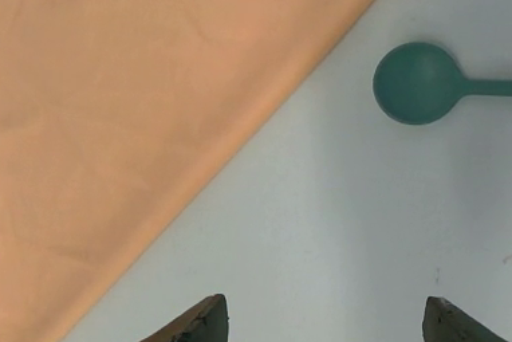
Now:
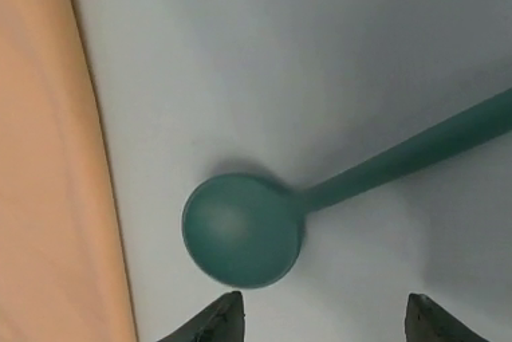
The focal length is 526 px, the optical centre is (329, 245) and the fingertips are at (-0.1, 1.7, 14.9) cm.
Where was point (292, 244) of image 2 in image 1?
[446, 107]
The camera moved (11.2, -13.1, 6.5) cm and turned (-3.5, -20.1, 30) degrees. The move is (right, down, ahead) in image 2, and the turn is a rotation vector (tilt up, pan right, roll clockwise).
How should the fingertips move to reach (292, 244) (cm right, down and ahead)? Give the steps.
Same point in image 1: (446, 107)
Lens distortion: small
With the camera's turn undone = (446, 107) rotated by (3.5, 20.1, -30) degrees = (547, -45)
Disparity in y = -45 - 244 = -289 px
Pixels from centre = -45 - 245 = -290 px
Depth = (focal length * move down - pixels from centre * move ahead) / disparity = (526 * (-13.1) - (-290) * 6.5) / (-289) = (-6890.6 - (-1885)) / (-289) = -5005.6 / (-289) = 17.3 cm
Right of the camera = (x - centre x) * depth / focal length = (292 - 329) * 17.3 / 526 = -1.2 cm
Down from the camera = (y - centre y) * depth / focal length = (244 - 245) * 17.3 / 526 = 0.0 cm
Offset = (right, down, depth) - fingertips = (-1.2, 0.0, 17.3) - (-0.1, 1.7, 14.9) = (-1.1, -1.7, 2.4) cm
Between the fingers? no
